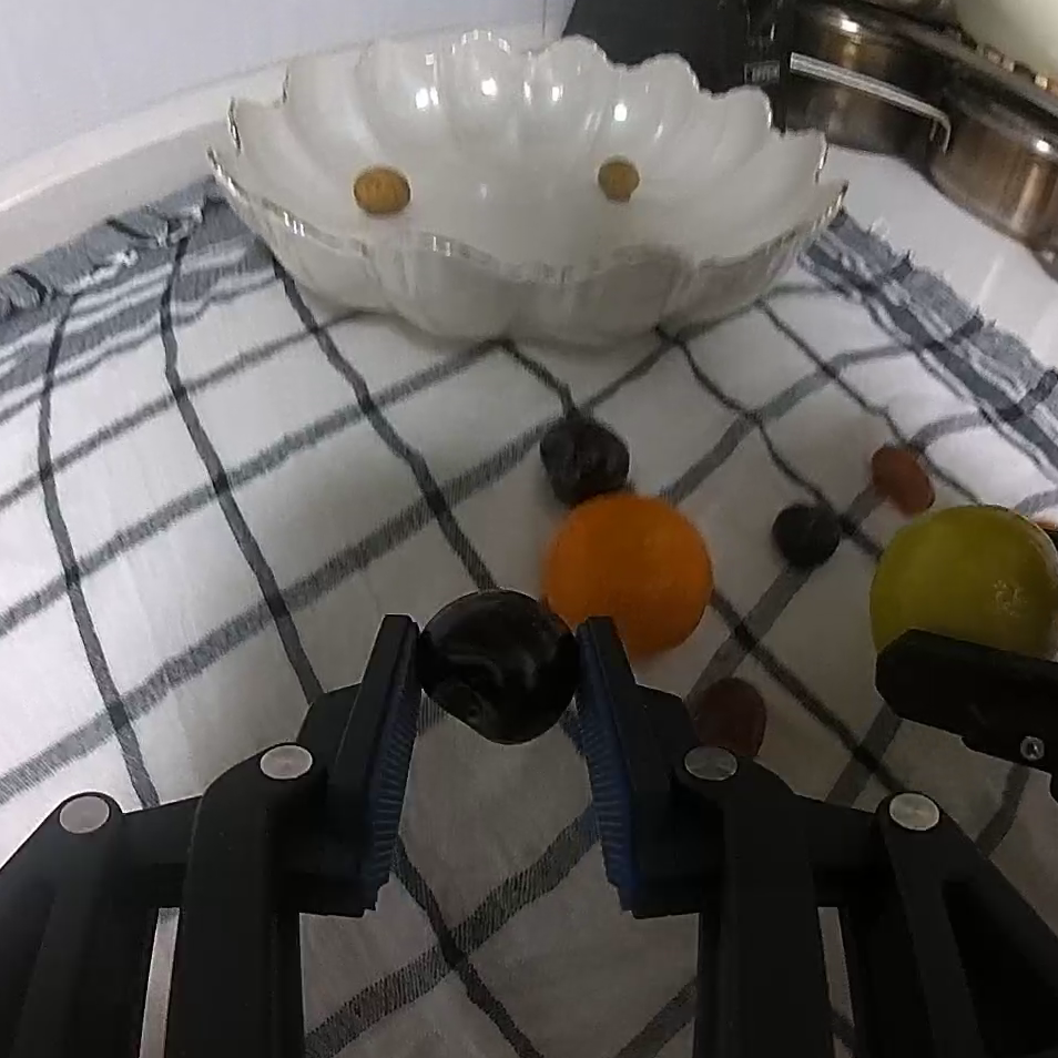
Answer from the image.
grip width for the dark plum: 2.9cm
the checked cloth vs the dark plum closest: The dark plum
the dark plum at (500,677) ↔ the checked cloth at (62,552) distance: 17.3cm
